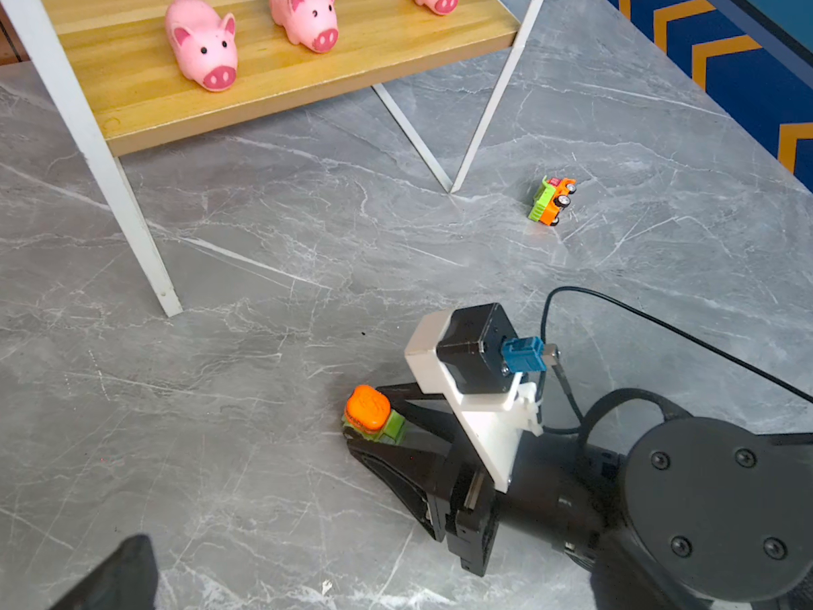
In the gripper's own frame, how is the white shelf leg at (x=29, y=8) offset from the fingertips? left: 122 millimetres, then up: 103 millimetres, then forward: 128 millimetres
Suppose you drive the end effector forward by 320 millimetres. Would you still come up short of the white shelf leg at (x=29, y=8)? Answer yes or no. no
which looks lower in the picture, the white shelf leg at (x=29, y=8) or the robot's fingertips the robot's fingertips
